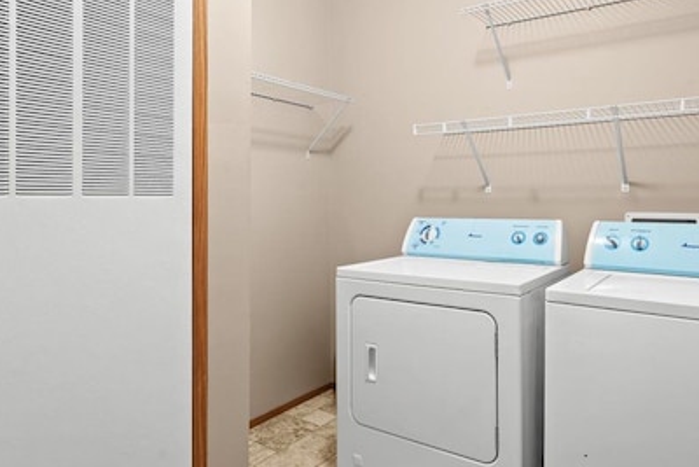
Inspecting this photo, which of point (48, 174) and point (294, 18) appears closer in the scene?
point (48, 174)

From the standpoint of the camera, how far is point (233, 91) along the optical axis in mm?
1364

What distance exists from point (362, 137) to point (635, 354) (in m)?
1.97

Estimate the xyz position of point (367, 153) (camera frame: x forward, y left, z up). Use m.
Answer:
(2.95, -0.11, 0.48)

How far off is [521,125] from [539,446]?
1302 mm

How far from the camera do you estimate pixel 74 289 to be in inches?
41.5

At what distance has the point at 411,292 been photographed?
1874mm

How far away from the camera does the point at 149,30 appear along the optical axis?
1143 millimetres

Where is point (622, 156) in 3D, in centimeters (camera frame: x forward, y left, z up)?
(208, -117, 33)

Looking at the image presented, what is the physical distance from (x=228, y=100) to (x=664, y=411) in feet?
4.67

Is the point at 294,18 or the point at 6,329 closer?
the point at 6,329

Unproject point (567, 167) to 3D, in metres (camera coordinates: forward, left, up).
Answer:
(2.26, -1.00, 0.31)

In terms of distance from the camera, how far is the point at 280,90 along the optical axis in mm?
2758

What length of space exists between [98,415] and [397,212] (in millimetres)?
1983

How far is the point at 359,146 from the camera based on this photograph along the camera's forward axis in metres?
2.99

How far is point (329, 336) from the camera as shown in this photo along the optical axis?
3.20 m

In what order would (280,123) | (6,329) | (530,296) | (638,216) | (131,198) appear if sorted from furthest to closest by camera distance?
(280,123) > (638,216) > (530,296) > (131,198) > (6,329)

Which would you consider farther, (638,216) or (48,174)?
(638,216)

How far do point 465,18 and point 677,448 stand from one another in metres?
2.06

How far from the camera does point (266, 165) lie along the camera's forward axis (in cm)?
273

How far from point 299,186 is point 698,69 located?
200 cm

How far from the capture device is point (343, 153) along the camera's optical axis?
306 centimetres

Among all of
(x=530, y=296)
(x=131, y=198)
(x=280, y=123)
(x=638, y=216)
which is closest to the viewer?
(x=131, y=198)
